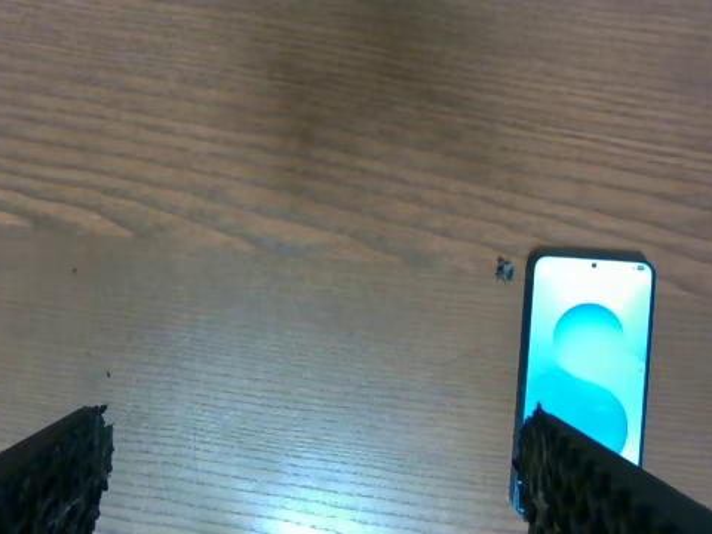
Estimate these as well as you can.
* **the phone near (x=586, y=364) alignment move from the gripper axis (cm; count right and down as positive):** 15.9, 10.4
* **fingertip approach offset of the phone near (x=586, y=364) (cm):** 15.9
